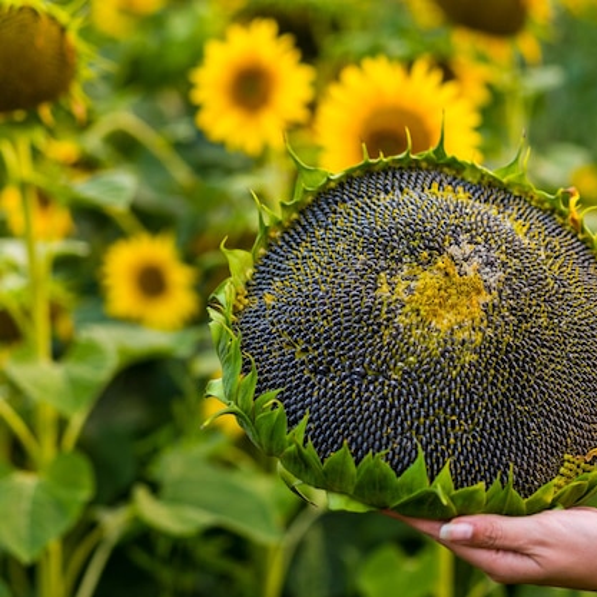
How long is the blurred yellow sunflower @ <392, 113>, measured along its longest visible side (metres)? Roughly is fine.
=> ~0.2 meters
